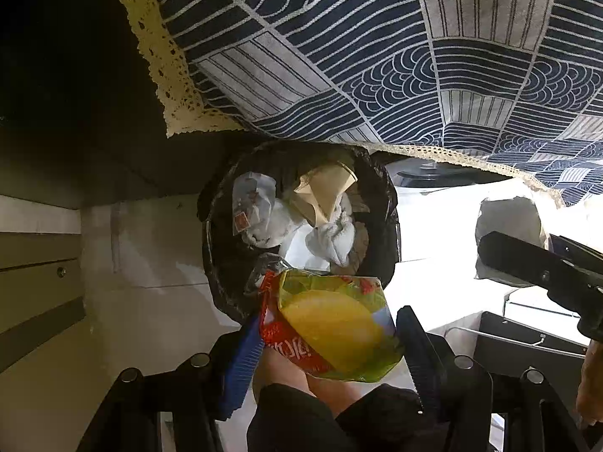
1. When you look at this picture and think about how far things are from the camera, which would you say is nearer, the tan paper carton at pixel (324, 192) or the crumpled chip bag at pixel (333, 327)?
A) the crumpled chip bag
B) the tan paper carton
A
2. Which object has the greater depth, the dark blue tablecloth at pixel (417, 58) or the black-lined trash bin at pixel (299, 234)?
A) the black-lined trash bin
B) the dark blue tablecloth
A
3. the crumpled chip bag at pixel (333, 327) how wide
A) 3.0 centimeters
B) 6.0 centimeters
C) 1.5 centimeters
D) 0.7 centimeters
B
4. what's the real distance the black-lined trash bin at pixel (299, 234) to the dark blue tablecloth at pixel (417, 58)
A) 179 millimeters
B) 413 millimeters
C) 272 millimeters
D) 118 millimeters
C
